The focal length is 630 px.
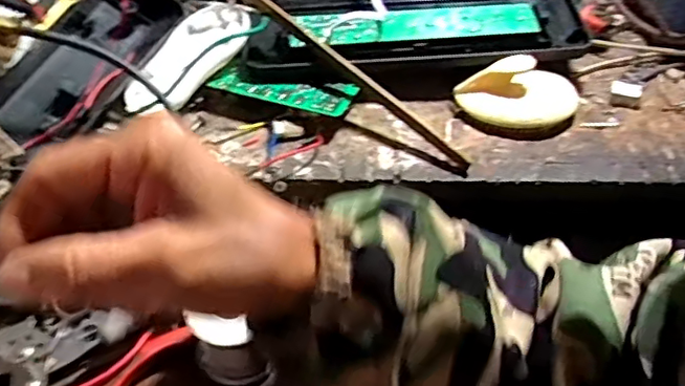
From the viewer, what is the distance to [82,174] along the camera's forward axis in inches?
9.08

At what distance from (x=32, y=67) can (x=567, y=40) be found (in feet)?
1.41

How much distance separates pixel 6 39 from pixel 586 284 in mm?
397

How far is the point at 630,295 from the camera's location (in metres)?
0.35

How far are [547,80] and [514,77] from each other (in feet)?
0.12

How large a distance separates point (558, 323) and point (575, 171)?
156mm

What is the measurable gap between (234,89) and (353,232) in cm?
25.1

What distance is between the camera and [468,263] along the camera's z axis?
318 millimetres

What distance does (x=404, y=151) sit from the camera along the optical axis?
47.8cm

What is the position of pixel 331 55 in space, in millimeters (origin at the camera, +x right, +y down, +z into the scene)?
(-9, -107, 493)

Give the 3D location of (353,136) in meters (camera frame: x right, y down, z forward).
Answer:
(0.008, -0.043, 0.489)

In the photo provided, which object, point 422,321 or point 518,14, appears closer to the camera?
point 422,321

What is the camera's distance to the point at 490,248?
1.245 feet

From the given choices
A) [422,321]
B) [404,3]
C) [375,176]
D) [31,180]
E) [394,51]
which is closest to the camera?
[31,180]

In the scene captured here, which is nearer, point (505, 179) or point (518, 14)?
point (505, 179)

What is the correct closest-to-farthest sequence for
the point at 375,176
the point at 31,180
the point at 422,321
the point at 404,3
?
1. the point at 31,180
2. the point at 422,321
3. the point at 375,176
4. the point at 404,3

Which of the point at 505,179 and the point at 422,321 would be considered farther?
the point at 505,179

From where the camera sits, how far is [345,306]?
27.0 centimetres

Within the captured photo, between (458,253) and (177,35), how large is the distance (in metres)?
0.34

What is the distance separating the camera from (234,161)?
47.1 cm

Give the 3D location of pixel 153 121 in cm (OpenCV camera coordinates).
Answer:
(-7.2, -2.7, 24.2)

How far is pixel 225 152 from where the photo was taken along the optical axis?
1.563 feet

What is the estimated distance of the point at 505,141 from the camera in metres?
0.49
